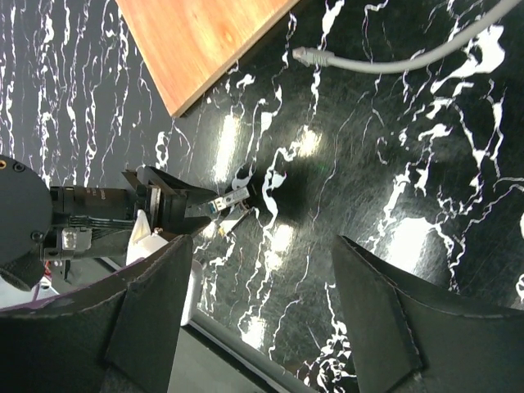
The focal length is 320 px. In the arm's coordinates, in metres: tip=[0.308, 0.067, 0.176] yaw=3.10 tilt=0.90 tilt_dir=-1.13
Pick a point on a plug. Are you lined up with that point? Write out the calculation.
Plug: pixel (234, 200)
Spot straight below the gripper: (356, 204)
Offset right in the image ≈ -0.133 m
Offset up in the image ≈ -0.003 m
Image right, in the arm's axes = (cos(yaw), sin(yaw)) = (cos(3.10), sin(3.10)) = (-0.999, 0.042)
Image up, in the arm's axes = (-sin(yaw), cos(yaw)) = (-0.042, -0.999)
Move = offset right × image right + offset up × image up = -0.133 × (-0.999, 0.042) + (-0.003) × (-0.042, -0.999) = (0.133, -0.003) m
New position = tip + move = (0.308, 0.067) + (0.133, -0.003) = (0.441, 0.064) m
Length of the move = √(0.133² + (-0.003)²) = 0.133 m
Lined up (within 0.02 m)? 0.133 ≥ 0.02, so no
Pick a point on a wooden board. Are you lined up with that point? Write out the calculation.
Wooden board: pixel (204, 42)
Spot straight below the gripper: (356, 204)
Offset right in the image ≈ -0.162 m
Offset up in the image ≈ 0.168 m
Image right, in the arm's axes = (cos(yaw), sin(yaw)) = (cos(3.10), sin(3.10)) = (-0.999, 0.042)
Image up, in the arm's axes = (-sin(yaw), cos(yaw)) = (-0.042, -0.999)
Move = offset right × image right + offset up × image up = -0.162 × (-0.999, 0.042) + 0.168 × (-0.042, -0.999) = (0.155, -0.175) m
New position = tip + move = (0.308, 0.067) + (0.155, -0.175) = (0.463, -0.108) m
Length of the move = √(0.155² + (-0.175)²) = 0.234 m
Lined up (within 0.02 m)? 0.234 ≥ 0.02, so no
